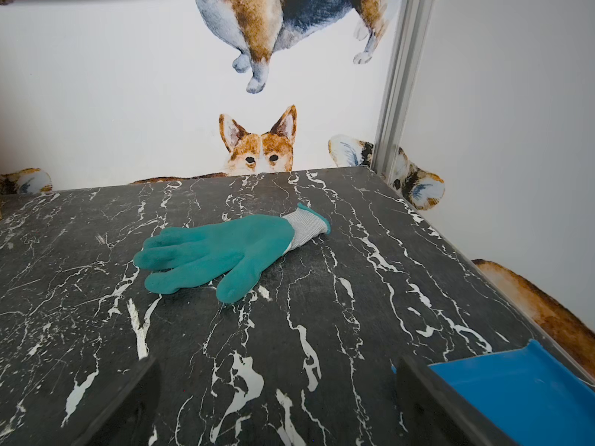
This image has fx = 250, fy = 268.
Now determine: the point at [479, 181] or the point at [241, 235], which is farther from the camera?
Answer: point at [479, 181]
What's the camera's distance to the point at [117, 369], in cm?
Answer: 19.0
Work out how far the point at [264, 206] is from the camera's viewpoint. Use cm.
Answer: 39.0
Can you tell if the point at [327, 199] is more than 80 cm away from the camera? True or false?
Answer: False
